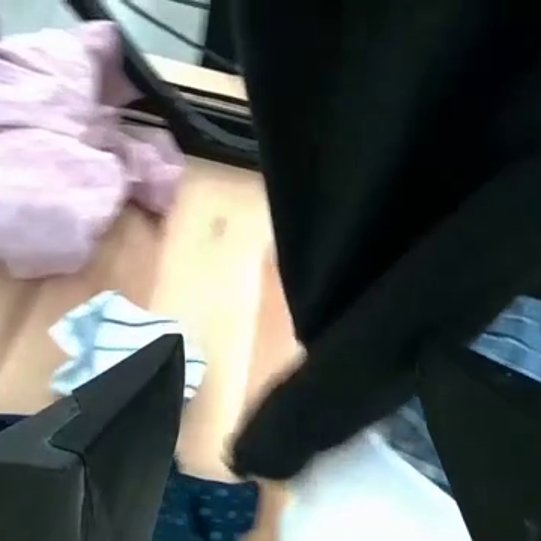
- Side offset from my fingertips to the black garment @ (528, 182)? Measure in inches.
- Right: 1.6 inches.
